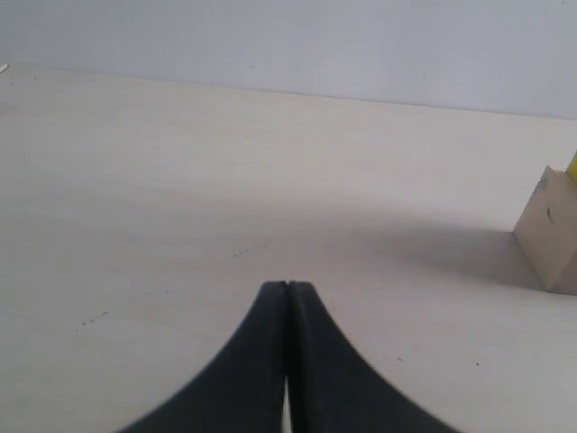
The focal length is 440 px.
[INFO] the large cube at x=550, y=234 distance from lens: 387 mm
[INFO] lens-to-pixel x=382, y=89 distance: 673 mm
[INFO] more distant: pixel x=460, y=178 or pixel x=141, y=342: pixel x=460, y=178
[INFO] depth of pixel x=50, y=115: 544 mm
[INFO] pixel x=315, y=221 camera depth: 428 mm
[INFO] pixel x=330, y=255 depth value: 391 mm
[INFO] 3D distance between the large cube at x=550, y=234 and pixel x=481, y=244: 58 mm
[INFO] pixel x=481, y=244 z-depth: 424 mm
